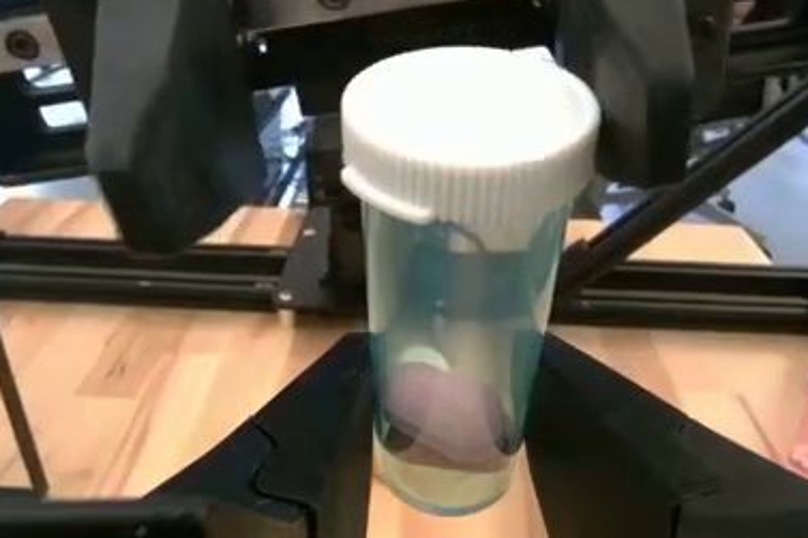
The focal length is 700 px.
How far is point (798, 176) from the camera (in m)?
2.836
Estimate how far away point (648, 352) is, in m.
0.499
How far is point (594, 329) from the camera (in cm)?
52.6
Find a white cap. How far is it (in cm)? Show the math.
Pixel: (470, 118)
Endpoints: (344, 126), (592, 146)
Apparent size = √((592 - 344)² + (146 - 126)²) = 249 px
Real size ≈ 2.5 cm
Distance = focal length · real size / apparent size = 700 · 2.5 / 249 = 7.0 cm
